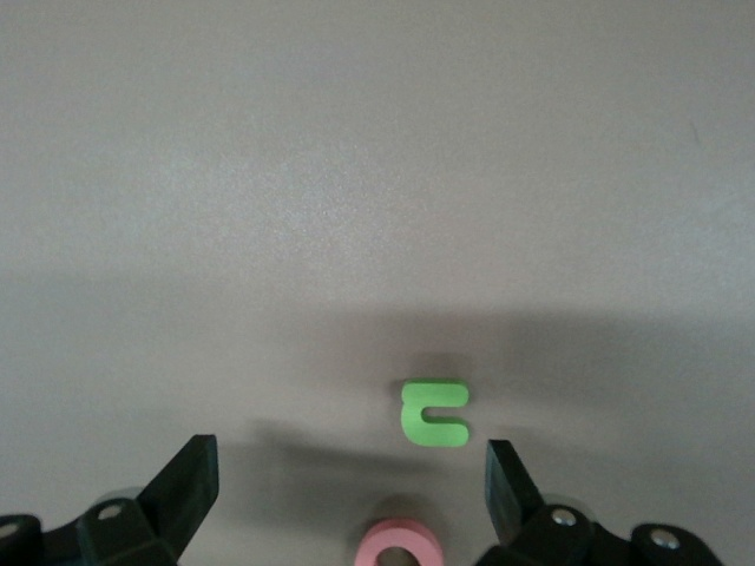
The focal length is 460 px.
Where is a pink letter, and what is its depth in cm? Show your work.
Pixel: (401, 544)
Edges: (360, 541), (438, 541)
Size in pixels = 438 − 360 = 78 px
True size ≈ 2.9 cm
Distance from the camera = focal length × true size / size in pixels = 460 × 2.9 / 78 = 17.1 cm
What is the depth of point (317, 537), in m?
0.177
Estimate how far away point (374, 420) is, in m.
0.175
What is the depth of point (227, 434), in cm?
17.9
